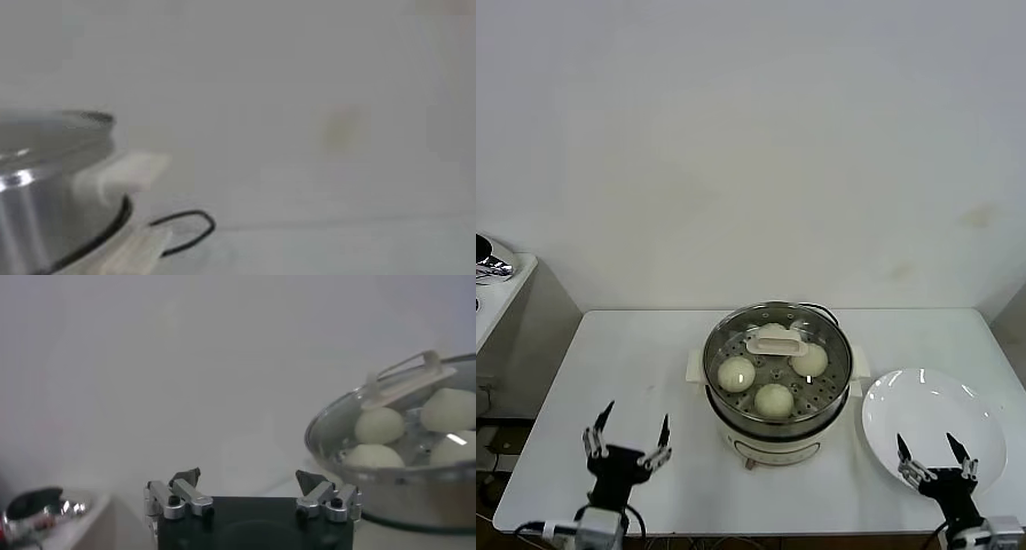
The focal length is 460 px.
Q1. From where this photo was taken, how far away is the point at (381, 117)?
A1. about 64.0 cm

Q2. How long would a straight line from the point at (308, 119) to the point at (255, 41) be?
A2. about 12.8 cm

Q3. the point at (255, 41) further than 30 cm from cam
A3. yes

